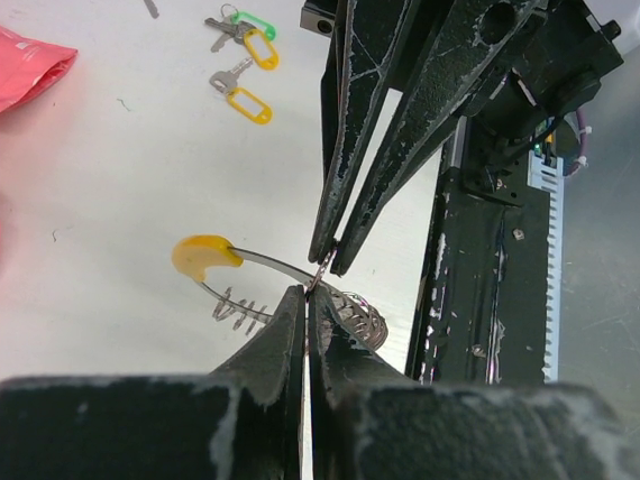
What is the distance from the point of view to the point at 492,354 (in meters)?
0.385

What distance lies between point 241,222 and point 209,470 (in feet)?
1.167

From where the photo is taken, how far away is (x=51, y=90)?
0.385m

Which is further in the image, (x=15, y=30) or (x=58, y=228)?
(x=15, y=30)

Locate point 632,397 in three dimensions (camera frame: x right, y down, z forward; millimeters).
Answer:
(285, 144, 400)

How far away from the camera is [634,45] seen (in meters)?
0.337

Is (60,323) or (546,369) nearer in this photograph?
(60,323)

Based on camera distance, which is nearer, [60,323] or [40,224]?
[60,323]

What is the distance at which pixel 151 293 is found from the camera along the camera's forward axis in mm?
345

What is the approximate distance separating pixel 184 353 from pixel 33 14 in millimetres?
354

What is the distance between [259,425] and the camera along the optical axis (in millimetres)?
44

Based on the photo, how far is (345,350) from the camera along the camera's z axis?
0.090 meters

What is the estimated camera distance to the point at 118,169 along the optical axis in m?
0.373

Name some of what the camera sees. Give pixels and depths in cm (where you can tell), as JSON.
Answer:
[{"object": "keyring", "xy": [203, 252]}, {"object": "keys", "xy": [250, 105], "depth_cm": 42.3}]

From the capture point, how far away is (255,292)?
1.191 ft

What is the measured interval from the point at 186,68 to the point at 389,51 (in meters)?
0.364

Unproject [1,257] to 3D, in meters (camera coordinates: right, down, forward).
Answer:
(-0.245, 0.013, 0.330)

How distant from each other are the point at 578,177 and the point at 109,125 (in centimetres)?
48.1
